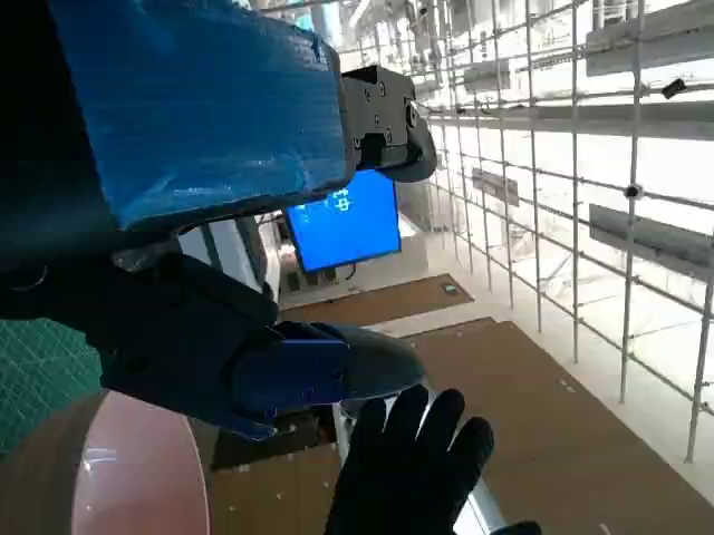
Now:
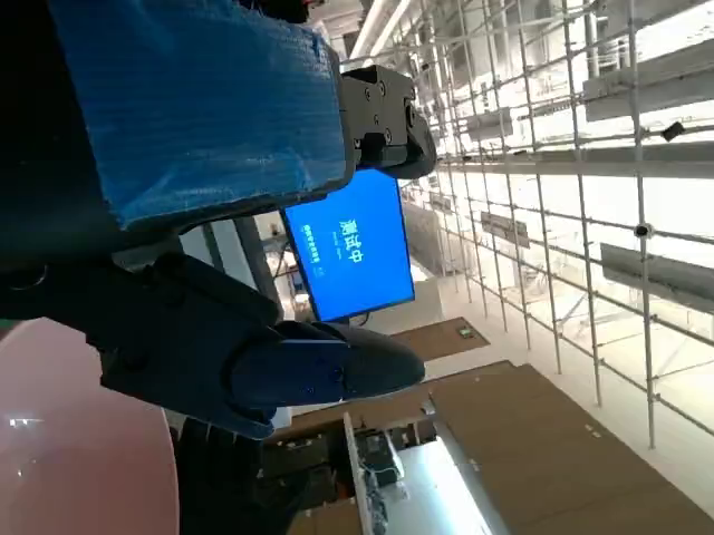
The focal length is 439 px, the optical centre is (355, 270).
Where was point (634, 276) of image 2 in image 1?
[620, 238]
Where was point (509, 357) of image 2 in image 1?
[492, 314]
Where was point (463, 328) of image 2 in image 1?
[448, 284]
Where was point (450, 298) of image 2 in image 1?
[436, 254]
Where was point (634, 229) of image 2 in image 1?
[624, 189]
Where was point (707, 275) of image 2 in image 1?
[691, 239]
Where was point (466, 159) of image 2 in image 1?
[461, 113]
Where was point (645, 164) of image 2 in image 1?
[642, 123]
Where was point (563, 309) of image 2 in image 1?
[548, 268]
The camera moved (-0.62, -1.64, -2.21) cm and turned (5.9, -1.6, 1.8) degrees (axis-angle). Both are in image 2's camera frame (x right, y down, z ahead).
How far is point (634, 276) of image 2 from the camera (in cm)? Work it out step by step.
In image 1: (620, 238)
Lens distortion: small
Without the rotation = (620, 238) rotated by (-5.9, 1.6, -1.8) degrees = (636, 274)
Disparity in x = 636 - 634 = 2 px, too small to triangulate
Depth by eye ≈ 290.1 cm
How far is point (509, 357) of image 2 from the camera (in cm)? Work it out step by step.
In image 1: (492, 314)
Lens distortion: small
Without the rotation = (492, 314) rotated by (-5.9, 1.6, -1.8) degrees = (510, 356)
Disparity in x = 510 - 509 = 1 px, too small to triangulate
Depth by eye ≈ 410.4 cm
